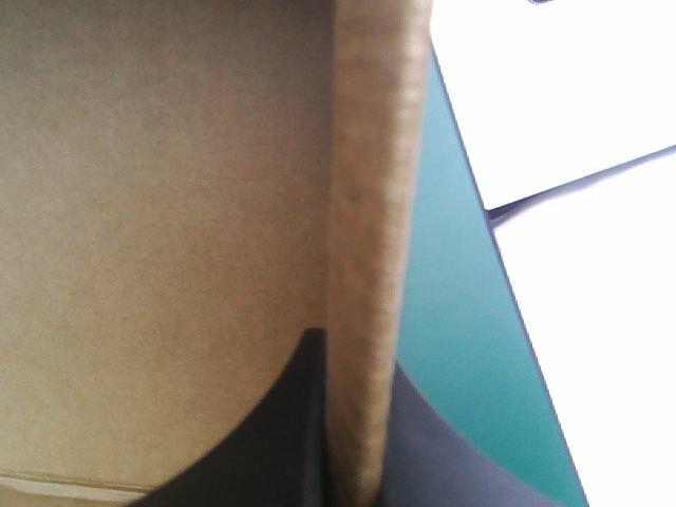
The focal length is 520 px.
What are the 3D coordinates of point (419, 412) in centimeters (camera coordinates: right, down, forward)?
(1.3, 2.9, 8.4)

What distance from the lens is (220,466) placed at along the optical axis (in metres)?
0.068

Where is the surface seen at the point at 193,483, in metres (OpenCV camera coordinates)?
(-0.017, 0.030, 0.063)

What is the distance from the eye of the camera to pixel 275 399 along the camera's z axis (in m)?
0.087

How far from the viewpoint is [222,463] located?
0.068 metres

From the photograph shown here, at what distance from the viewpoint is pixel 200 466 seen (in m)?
0.068

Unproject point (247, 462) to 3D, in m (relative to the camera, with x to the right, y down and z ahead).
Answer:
(-0.012, 0.030, 0.069)

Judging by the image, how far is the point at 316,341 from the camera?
4.31 inches

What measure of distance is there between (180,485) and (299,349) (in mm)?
45

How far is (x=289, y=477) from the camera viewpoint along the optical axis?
0.065 m

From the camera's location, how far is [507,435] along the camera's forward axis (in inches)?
9.24

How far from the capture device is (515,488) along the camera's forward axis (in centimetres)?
6.4

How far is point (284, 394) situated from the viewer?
8.9 cm
